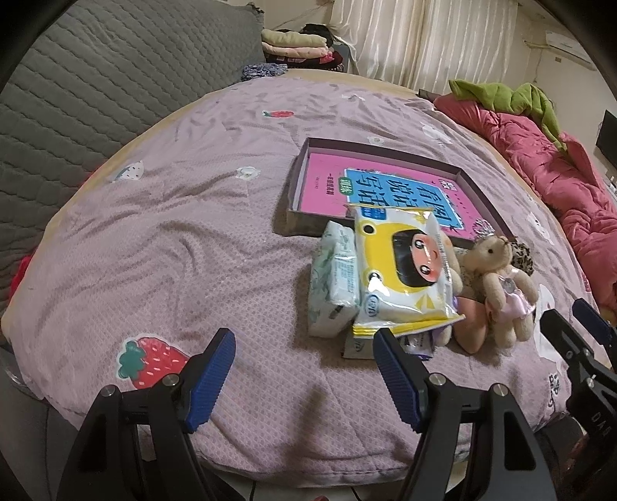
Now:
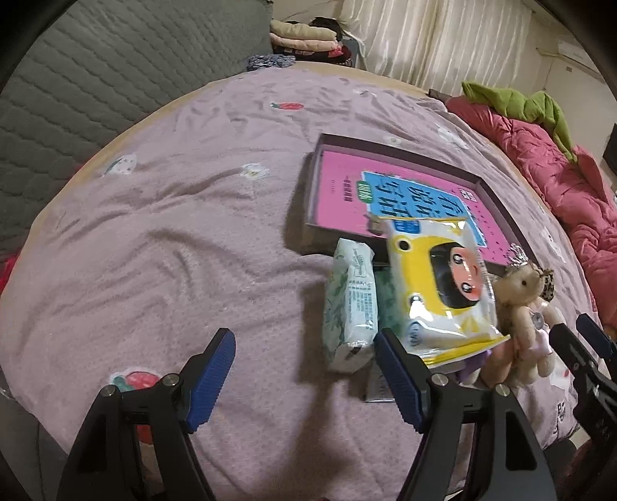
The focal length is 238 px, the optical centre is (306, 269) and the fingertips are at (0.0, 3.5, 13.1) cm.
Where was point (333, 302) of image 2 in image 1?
[319, 271]
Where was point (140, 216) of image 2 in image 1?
[150, 214]
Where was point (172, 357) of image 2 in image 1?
[178, 324]
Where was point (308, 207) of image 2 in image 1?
[293, 200]
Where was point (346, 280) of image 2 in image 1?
[332, 254]
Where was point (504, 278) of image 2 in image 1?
[472, 249]
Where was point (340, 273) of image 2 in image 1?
[328, 249]
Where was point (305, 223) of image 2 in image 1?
[288, 210]
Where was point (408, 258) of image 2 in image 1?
[371, 240]
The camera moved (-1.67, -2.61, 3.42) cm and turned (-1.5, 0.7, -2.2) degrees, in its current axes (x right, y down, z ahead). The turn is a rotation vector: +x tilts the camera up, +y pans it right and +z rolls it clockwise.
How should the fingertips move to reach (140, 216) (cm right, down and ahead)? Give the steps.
Same point in image 1: (150, 214)
Lens distortion: too large to triangulate
Depth by eye ≈ 21.3 cm
Right of the camera ≈ -18.5 cm
Down from the camera ≈ -6.0 cm
Offset = (right, down, depth) - fingertips = (-18.5, -6.0, 21.3) - (0.0, 3.5, 13.1) = (-18.5, -9.5, 8.2) cm
Would closing now pinch that exact spot? no
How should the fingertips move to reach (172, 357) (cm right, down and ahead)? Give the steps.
Same point in image 1: (178, 324)
Lens distortion: too large to triangulate
Depth by eye ≈ 14.2 cm
Right of the camera ≈ -9.6 cm
Down from the camera ≈ 6.3 cm
Offset = (right, down, depth) - fingertips = (-9.6, 6.3, 14.2) - (0.0, 3.5, 13.1) = (-9.6, 2.8, 1.1) cm
Would closing now pinch that exact spot? no
